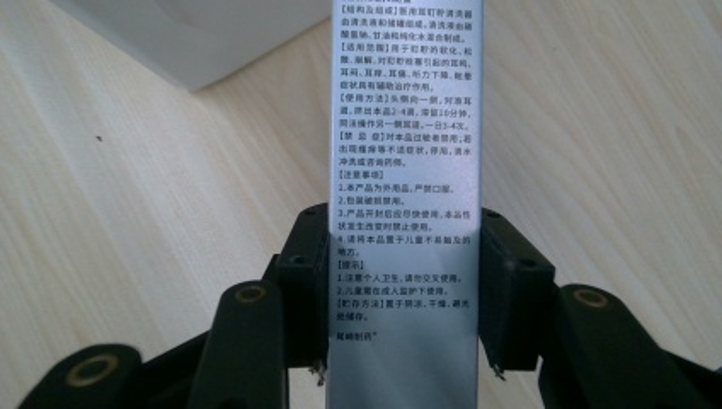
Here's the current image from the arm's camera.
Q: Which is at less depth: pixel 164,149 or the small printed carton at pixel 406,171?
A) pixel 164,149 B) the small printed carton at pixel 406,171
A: B)
